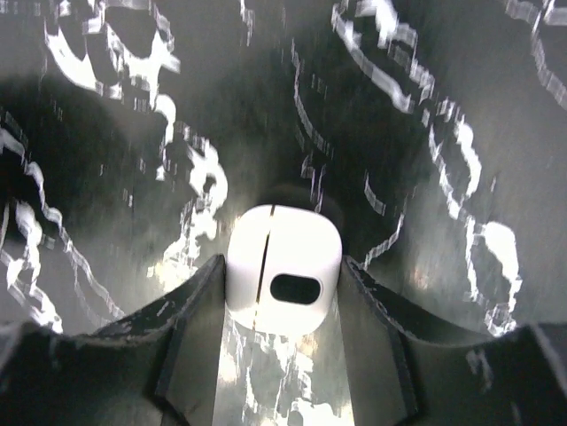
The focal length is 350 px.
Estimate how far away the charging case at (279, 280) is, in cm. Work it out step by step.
Actual size ≈ 5.1 cm
Endpoints: (271, 333), (292, 208)
Apparent size = √((292 - 271)² + (333 - 208)²) = 127 px
Depth = focal length · actual size / apparent size = 350 · 5.1 / 127 = 14.1 cm
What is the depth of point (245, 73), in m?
0.135
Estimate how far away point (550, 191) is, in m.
0.129
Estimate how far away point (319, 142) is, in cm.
13.9
